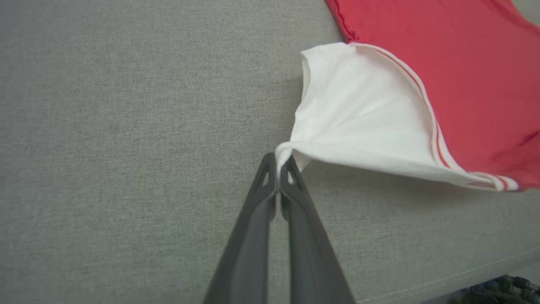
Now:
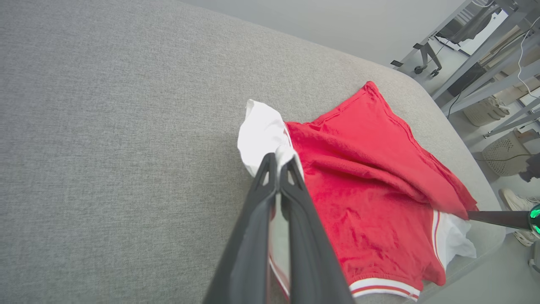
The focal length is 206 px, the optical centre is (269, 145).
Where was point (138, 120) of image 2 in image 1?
[267, 43]
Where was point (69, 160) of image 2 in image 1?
[221, 81]
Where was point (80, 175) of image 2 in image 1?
[233, 92]
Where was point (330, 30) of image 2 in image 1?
out of view
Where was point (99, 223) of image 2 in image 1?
[259, 132]
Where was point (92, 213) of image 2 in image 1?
[251, 124]
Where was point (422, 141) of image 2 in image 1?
out of view
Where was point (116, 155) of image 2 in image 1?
[257, 75]
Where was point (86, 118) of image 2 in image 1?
[224, 46]
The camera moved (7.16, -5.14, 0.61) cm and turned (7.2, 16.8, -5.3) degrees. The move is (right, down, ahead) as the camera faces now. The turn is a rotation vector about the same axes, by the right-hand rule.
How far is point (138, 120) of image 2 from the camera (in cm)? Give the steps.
Same point in image 1: (267, 43)
Lens distortion: small
Corrected for the turn = (267, 43) rotated by (-7.2, -16.8, 5.3) degrees = (215, 68)
Disparity in x = 215 - 138 = 77 px
Pixels from centre = 215 - 269 = -54 px
Depth = (focal length * move right - pixels from centre * move ahead) / disparity = (206 * 7.16 - (-54) * 0.61) / 77 = (1474.96 - (-32.94)) / 77 = 1507.9 / 77 = 19.6 cm
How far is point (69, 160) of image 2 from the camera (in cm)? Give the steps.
Same point in image 1: (221, 81)
Lens distortion: too large to triangulate
Estimated depth ~ 15.8 cm
